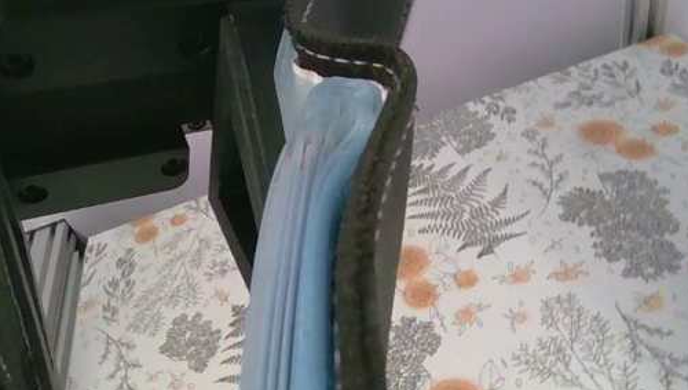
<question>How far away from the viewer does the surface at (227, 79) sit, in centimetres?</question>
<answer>about 13.7 cm</answer>
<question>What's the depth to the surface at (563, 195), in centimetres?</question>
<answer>about 54.6 cm</answer>
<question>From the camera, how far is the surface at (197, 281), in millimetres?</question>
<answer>about 571 mm</answer>
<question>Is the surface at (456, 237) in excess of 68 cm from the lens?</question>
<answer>no</answer>
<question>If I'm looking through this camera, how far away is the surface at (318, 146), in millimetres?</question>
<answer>about 75 mm</answer>
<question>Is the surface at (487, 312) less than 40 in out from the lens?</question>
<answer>yes</answer>
